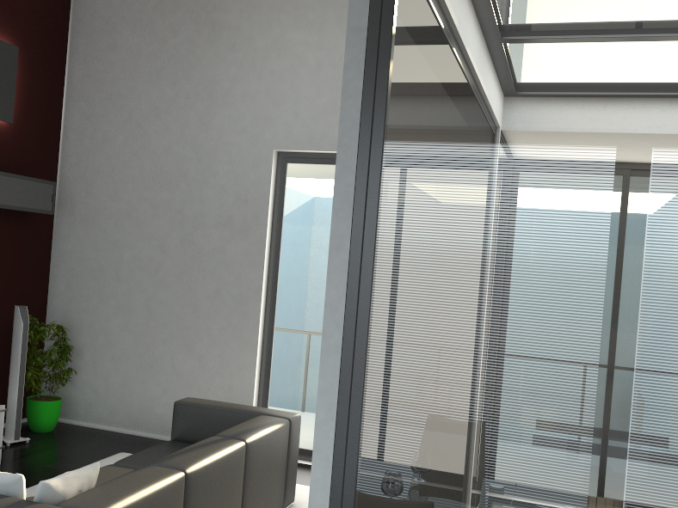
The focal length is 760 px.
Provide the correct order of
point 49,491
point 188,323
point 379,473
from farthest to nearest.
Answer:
point 188,323, point 49,491, point 379,473

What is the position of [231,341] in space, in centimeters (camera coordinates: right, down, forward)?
(-96, 78, 677)

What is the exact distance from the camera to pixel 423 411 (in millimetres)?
1712

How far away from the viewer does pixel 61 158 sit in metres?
7.35

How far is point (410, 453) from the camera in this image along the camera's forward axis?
67.6 inches

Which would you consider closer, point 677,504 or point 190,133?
point 677,504

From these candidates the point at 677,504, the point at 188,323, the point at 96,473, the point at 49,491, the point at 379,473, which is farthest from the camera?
the point at 188,323

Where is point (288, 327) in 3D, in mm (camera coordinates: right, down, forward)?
(-447, 648, 6735)

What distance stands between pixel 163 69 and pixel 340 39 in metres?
1.71

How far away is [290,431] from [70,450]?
2226 mm

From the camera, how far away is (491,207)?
1685 millimetres

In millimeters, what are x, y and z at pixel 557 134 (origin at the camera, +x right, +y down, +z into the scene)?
(466, -255, 1652)

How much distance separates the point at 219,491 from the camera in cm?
413

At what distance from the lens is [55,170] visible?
7326mm

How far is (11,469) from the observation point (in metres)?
5.62

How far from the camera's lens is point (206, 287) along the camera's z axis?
6.87 metres

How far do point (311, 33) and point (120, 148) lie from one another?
2103 mm

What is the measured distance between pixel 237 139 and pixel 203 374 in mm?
2141

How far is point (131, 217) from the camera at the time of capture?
7.11 meters

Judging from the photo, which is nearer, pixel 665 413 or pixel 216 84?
pixel 665 413

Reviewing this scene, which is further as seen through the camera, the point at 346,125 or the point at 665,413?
the point at 346,125

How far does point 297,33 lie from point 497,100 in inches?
209

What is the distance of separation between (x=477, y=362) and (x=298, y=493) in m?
4.31
